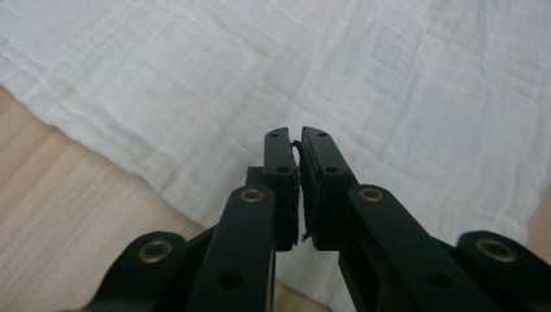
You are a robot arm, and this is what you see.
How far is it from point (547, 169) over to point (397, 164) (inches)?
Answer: 2.9 inches.
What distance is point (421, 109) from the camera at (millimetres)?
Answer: 138 millimetres.
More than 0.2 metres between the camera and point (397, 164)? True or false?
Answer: False.
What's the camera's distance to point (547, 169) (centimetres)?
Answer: 13.4 centimetres.
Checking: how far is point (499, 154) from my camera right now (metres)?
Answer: 0.134 metres.
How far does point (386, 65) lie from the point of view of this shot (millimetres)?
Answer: 143 millimetres.
